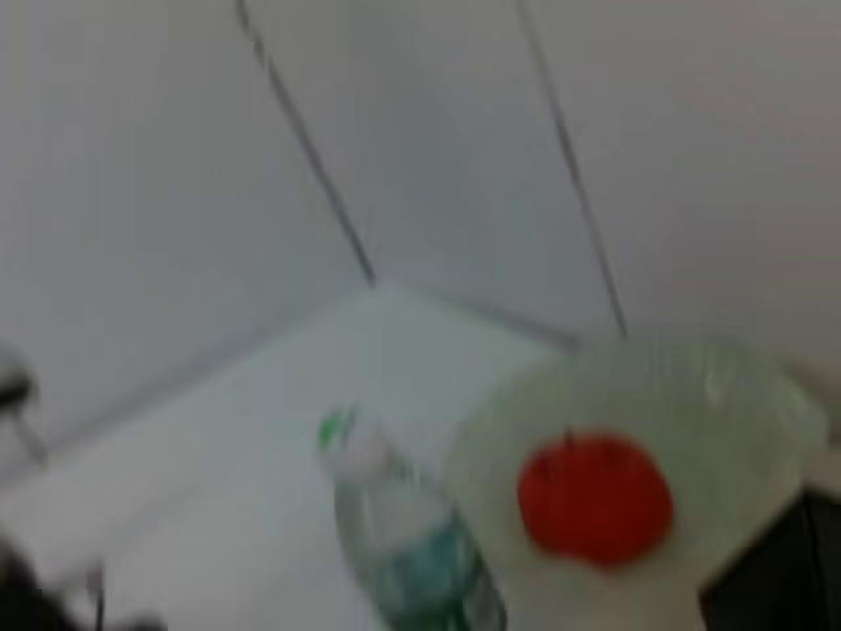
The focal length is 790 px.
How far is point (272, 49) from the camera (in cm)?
81.1
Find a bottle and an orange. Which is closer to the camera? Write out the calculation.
Bottle: pixel (393, 539), depth ≈ 36.2 cm
Orange: pixel (594, 497), depth ≈ 43.2 cm
Depths: 36.2 < 43.2
Answer: bottle
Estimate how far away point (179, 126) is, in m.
0.786
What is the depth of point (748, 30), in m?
0.377
